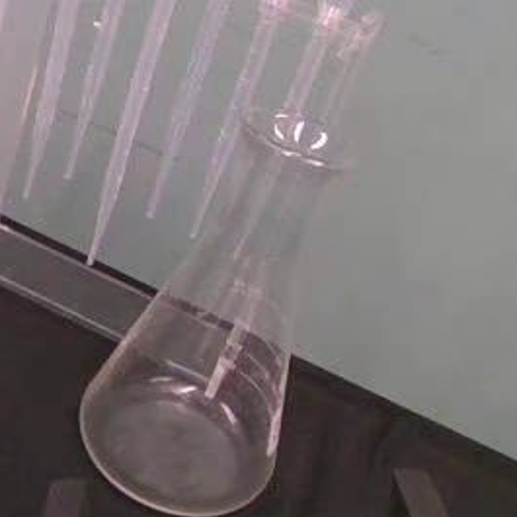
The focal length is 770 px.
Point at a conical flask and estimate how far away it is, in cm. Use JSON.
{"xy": [180, 414], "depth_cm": 33.2}
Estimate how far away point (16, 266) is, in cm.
41.2
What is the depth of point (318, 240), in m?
0.68
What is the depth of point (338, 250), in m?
0.68
